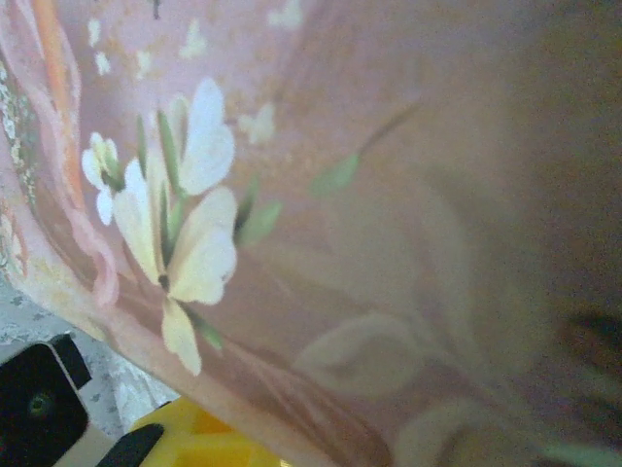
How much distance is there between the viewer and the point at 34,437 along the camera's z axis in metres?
0.113

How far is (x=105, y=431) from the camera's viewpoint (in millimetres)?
558

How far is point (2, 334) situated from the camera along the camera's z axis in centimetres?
50.6

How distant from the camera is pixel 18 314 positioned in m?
0.522

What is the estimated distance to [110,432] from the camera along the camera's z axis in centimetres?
56.0

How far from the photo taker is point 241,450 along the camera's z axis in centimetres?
5.9

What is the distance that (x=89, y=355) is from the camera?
567mm

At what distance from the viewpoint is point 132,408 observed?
483 millimetres

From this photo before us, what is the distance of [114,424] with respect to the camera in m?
0.564
